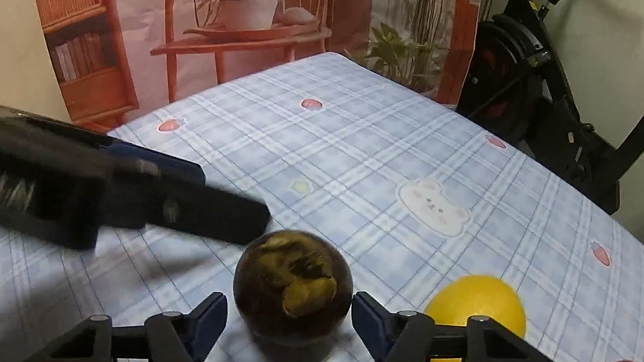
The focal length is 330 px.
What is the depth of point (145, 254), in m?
0.213
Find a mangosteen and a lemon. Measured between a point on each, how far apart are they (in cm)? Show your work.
Mangosteen: pixel (293, 301), depth ~ 11.9 cm
Lemon: pixel (478, 306), depth ~ 12.4 cm
Offset across the image ~ 8.3 cm
Depth offset = 12.4 - 11.9 = 0.5 cm
Straight-line distance = sqrt(offset across the image**2 + depth offset**2) = sqrt(8.3**2 + 0.5**2) = 8.3 cm
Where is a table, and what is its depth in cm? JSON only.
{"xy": [378, 155], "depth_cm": 29.1}
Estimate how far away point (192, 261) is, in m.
0.210
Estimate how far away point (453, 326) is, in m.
0.091
